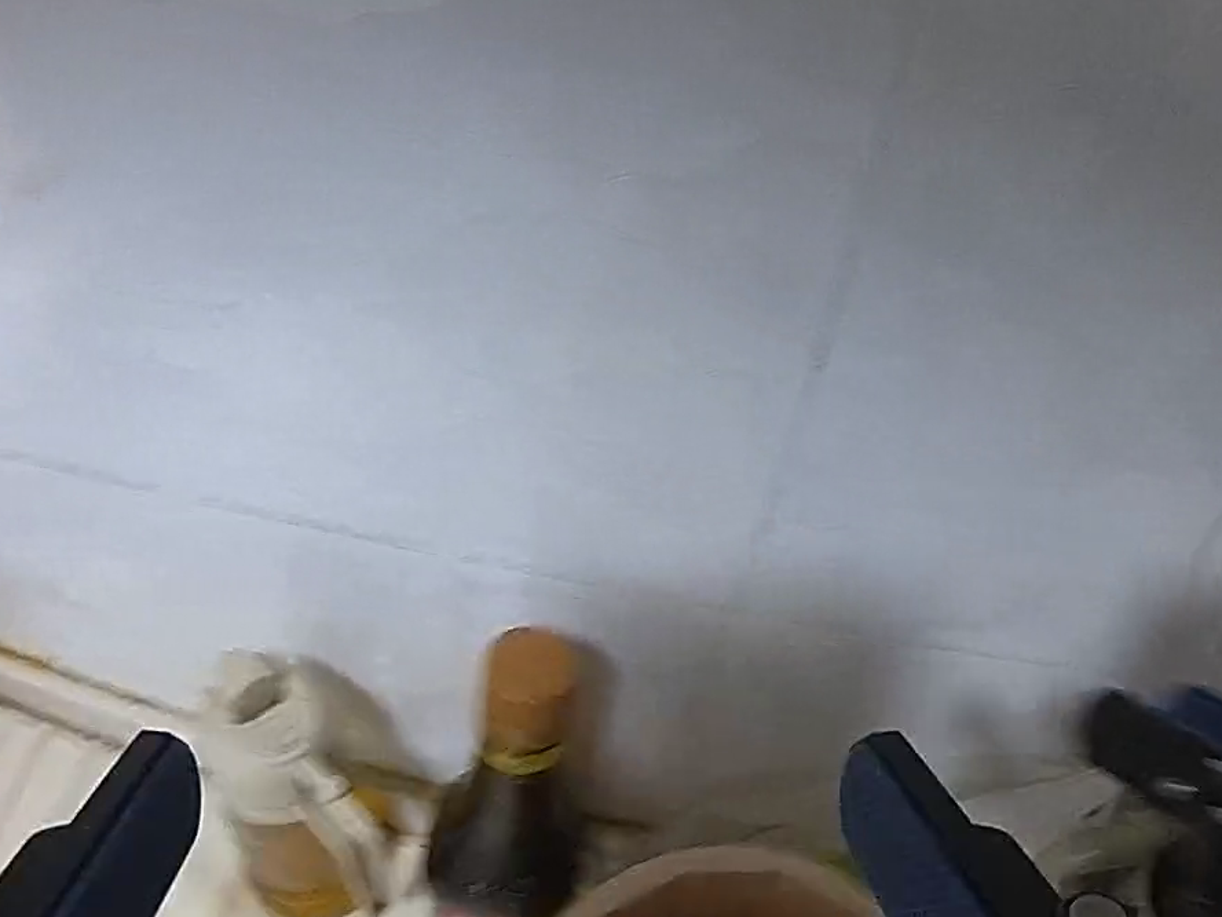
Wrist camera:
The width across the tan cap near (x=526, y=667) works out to 1.1 inches.
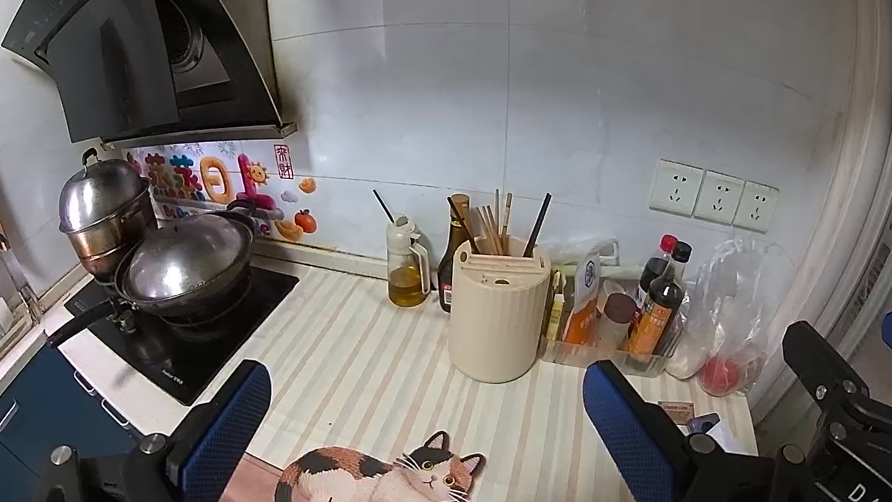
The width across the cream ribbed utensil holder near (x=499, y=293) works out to 5.2 inches.
